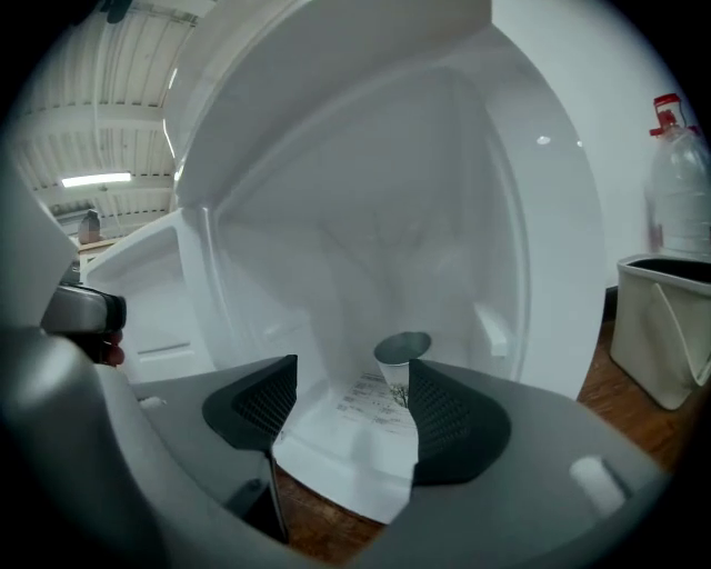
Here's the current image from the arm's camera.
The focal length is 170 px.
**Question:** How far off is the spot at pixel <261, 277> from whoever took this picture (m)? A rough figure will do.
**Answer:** 0.20m.

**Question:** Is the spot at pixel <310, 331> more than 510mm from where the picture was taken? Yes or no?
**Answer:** No.

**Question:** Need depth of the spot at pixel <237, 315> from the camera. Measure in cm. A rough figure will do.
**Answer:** 17cm.

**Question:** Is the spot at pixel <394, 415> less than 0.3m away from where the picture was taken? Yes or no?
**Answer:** Yes.

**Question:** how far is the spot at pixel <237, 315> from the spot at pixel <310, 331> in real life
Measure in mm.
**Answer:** 110mm.

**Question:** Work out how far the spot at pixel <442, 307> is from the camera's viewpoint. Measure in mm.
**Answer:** 219mm.

